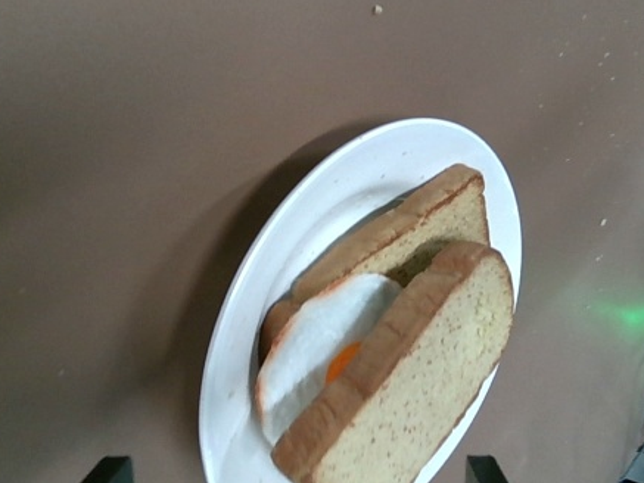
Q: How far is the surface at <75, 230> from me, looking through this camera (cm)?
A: About 19.4 centimeters.
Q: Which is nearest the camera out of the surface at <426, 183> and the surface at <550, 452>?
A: The surface at <426, 183>.
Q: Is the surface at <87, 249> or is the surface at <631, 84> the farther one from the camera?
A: The surface at <631, 84>.
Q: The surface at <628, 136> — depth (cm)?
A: About 50.2 centimeters.
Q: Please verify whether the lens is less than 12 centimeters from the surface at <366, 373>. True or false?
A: False.
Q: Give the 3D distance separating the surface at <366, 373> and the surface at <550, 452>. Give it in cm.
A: About 42.8 centimeters.
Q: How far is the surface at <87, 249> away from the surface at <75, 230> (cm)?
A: About 0.8 centimeters.
